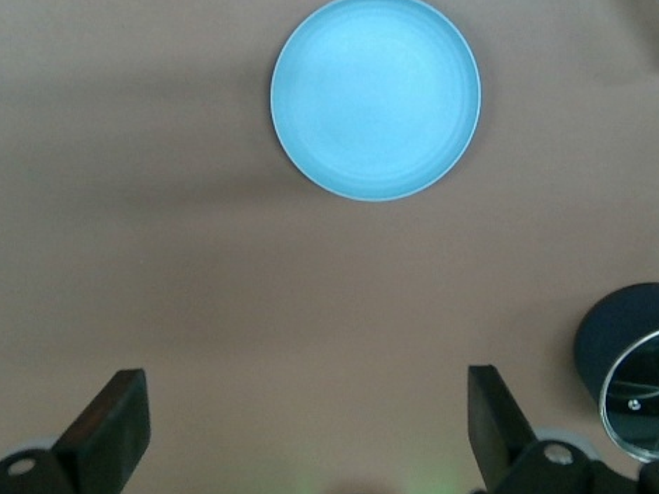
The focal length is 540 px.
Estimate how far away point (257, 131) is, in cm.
54.5
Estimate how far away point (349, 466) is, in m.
0.668
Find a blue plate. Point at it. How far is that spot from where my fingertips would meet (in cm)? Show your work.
Where the fingertips would meet: pixel (309, 373), depth ≈ 16.4 cm
Blue plate: pixel (375, 97), depth ≈ 53.0 cm
Forward = object depth - fingertip depth = 53.0 - 16.4 = 36.6 cm
Right of the fingertips ≈ 4.0 cm
Down from the fingertips ≈ -13.6 cm
Straight-line distance = sqrt(forward^2 + right^2 + down^2) = sqrt(36.6^2 + 4.0^2 + (-13.6)^2) = 39.2 cm
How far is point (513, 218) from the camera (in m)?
0.568
